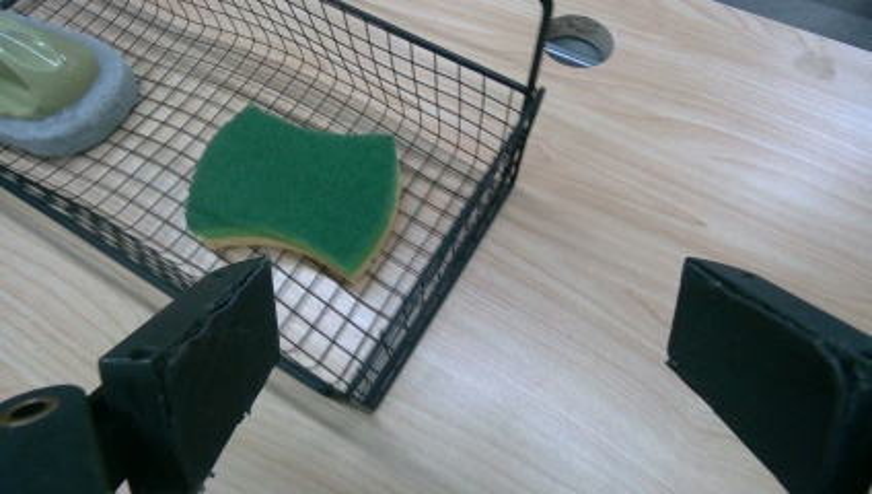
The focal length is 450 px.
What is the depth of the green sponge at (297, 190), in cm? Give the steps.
Real size: about 10.2 cm
Endpoints: (196, 168), (393, 212)
Apparent size = sqrt((393 - 196)^2 + (212 - 168)^2) = 202 px
Depth = focal length * real size / apparent size = 450 * 10.2 / 202 = 22.7 cm
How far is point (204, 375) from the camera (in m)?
0.065
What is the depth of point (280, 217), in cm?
21.5
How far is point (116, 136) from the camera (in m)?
0.266
